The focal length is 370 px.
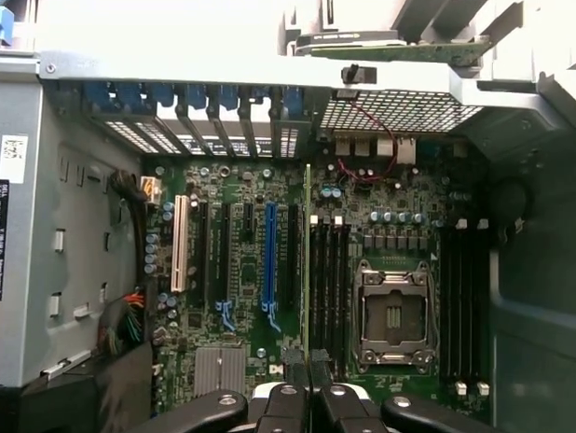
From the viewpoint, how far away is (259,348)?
333 mm

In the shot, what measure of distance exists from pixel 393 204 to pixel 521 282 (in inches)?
4.89

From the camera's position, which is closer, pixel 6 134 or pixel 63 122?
pixel 6 134

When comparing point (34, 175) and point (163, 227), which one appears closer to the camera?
point (34, 175)

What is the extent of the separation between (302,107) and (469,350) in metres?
0.268

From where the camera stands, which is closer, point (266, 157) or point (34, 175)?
point (34, 175)

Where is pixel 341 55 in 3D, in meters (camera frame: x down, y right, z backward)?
(-0.133, 0.044, -0.304)

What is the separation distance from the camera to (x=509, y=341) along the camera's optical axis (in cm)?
31.3

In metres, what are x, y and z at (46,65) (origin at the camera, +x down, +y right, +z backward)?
(-0.081, -0.130, -0.196)

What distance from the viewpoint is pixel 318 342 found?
33.1cm

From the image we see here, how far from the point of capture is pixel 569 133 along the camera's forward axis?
22.5 cm

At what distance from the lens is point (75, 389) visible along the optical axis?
0.675 feet

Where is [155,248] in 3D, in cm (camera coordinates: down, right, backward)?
(2.9, -12.1, -33.2)

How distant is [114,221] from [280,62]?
0.606 ft

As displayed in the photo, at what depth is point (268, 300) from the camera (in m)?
0.329

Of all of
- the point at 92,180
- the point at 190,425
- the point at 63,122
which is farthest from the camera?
the point at 92,180

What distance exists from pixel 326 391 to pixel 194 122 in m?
0.203

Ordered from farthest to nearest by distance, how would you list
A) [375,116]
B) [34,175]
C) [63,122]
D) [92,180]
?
1. [375,116]
2. [92,180]
3. [63,122]
4. [34,175]

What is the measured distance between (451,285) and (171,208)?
0.882 feet

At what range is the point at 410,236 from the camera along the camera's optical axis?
34.3 centimetres

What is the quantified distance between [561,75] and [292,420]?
23.8 cm

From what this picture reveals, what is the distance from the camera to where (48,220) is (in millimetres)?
209

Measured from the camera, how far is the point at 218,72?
198mm
